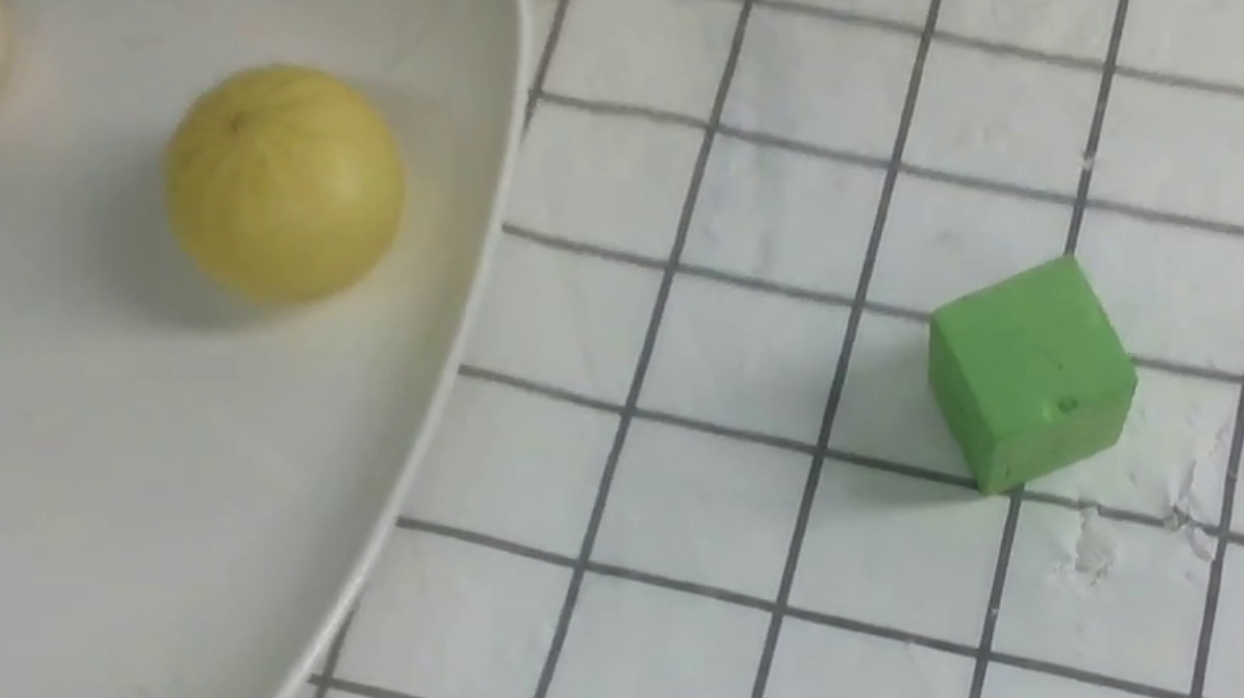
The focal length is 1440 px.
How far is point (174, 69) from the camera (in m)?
0.385
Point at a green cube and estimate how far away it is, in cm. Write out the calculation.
Position in the image: (1033, 371)
Opposite edges: (994, 285), (1069, 464)
Size in pixels = √((1069 − 994)² + (464 − 285)²) = 194 px
Real size ≈ 4.6 cm
Distance = focal length × real size ÷ size in pixels = 1440 × 4.6 ÷ 194 = 34.1 cm
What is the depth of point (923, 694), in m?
0.333
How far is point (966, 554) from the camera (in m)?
0.343
